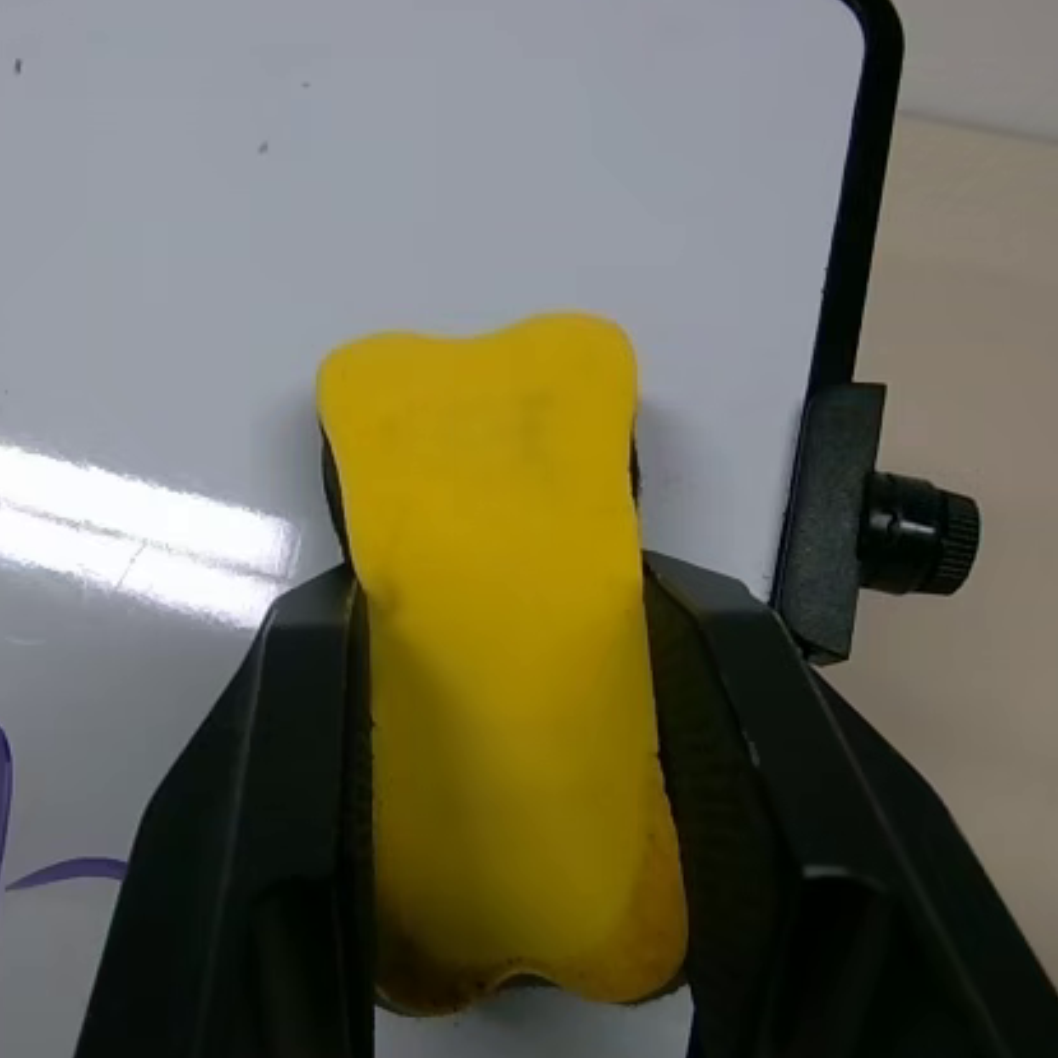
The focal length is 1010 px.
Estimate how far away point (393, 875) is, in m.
0.091
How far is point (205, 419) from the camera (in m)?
0.126
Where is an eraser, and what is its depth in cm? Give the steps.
Position in the image: (500, 689)
Edge pixels: (472, 338), (532, 978)
Size in pixels = sqrt((532 - 472)^2 + (978 - 338)^2) = 643 px
Actual size ≈ 6.3 cm
Distance from the camera = focal length * actual size / size in pixels = 1010 * 6.3 / 643 = 9.9 cm
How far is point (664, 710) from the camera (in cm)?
9.0
